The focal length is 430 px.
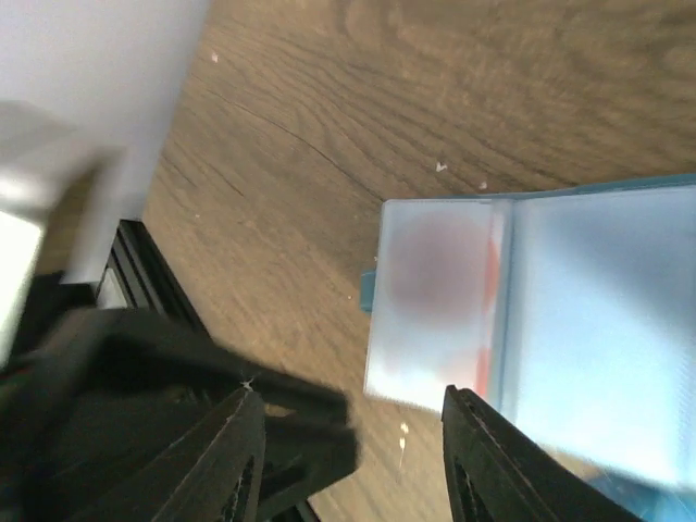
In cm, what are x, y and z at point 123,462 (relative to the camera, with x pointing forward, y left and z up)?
(9.4, 5.0, -4.5)

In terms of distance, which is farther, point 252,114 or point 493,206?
point 252,114

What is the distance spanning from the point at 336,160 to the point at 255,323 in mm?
137

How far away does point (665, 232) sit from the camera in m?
0.139

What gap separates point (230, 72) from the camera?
1.275 ft

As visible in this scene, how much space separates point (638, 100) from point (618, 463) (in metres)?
0.133

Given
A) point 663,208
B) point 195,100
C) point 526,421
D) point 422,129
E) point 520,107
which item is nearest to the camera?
point 663,208

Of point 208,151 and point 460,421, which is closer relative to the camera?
point 460,421

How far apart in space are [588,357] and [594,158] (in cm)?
8.0

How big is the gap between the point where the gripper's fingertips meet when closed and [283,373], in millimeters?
47

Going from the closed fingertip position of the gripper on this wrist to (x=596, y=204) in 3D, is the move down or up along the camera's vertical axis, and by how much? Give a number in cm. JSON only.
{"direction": "up", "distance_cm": 5.5}

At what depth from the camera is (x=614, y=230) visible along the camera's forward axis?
0.149 metres

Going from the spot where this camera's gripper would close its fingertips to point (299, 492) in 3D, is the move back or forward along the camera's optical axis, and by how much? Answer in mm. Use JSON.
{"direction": "forward", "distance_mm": 31}

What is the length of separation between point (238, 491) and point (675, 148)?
0.179 m

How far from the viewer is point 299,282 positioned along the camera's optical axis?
29.1 cm

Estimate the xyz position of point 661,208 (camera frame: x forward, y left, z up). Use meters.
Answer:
(0.141, -0.106, 0.018)

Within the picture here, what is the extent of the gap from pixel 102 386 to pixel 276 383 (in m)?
0.048

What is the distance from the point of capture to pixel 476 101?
21.0 centimetres

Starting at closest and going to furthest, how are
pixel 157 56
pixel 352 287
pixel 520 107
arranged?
1. pixel 520 107
2. pixel 352 287
3. pixel 157 56

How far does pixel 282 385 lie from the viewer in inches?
5.22

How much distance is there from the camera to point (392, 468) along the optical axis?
0.224 m

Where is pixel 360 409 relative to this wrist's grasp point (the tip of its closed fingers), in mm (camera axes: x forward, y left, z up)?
(148, -7, -51)

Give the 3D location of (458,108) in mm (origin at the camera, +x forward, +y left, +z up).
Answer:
(217, -58, 78)

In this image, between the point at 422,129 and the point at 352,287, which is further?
the point at 352,287

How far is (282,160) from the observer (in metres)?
0.318

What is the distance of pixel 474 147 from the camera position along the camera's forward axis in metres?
0.208

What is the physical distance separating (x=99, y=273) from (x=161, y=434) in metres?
0.577
